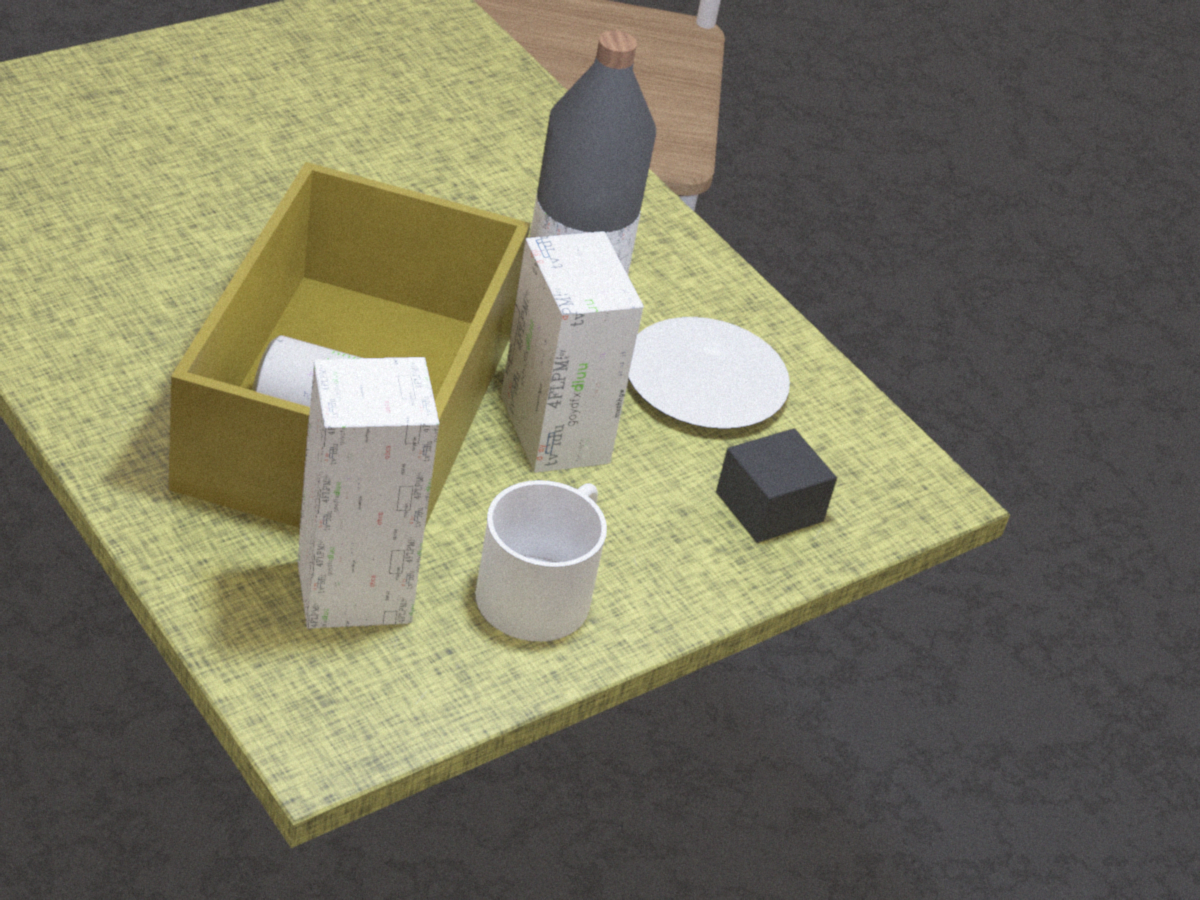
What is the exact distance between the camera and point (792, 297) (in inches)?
136.77

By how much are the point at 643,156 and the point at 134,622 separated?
1287mm

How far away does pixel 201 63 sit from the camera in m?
2.143

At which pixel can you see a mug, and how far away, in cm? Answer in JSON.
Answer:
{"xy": [542, 536], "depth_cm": 169.7}

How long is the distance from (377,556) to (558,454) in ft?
0.799

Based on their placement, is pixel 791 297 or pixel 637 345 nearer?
pixel 637 345

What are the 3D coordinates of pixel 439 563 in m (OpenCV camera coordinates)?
(-0.125, 0.089, 1.696)

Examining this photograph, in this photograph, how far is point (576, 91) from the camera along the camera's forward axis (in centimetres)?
172.9

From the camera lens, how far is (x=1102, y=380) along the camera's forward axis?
343.8 cm

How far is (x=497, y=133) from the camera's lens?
2.132 metres

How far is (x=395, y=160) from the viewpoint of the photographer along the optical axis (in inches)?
81.65

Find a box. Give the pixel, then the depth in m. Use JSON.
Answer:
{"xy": [775, 485], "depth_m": 1.742}

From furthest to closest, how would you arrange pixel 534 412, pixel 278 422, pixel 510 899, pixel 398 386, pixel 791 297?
pixel 791 297 > pixel 510 899 > pixel 534 412 > pixel 278 422 > pixel 398 386

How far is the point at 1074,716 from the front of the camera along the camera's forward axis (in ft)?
9.514

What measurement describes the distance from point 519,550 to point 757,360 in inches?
13.14

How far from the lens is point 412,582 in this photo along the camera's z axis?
5.295ft

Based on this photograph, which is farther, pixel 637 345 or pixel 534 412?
pixel 637 345

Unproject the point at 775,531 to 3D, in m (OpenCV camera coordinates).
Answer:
(0.143, 0.066, 1.767)

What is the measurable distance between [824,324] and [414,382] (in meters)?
1.968
